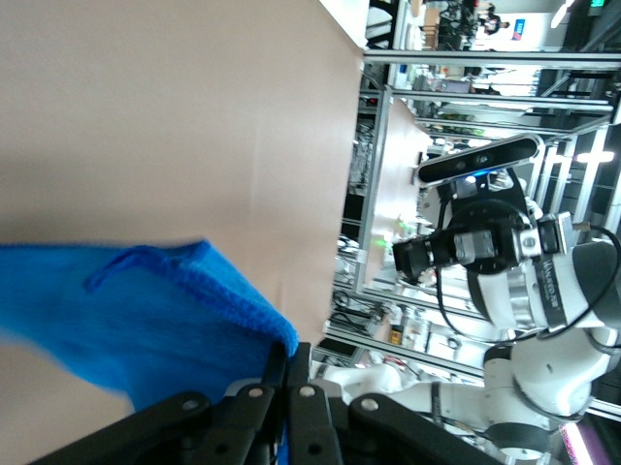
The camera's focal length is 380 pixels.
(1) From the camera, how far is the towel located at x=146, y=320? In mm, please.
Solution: Roughly 167 mm
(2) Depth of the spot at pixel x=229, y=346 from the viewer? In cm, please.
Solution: Roughly 16.0 cm
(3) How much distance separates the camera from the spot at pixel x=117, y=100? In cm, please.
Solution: Roughly 49.4 cm
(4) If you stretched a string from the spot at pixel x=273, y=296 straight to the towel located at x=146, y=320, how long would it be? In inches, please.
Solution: Roughly 35.5 in
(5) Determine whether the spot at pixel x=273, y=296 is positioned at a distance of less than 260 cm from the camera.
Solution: Yes
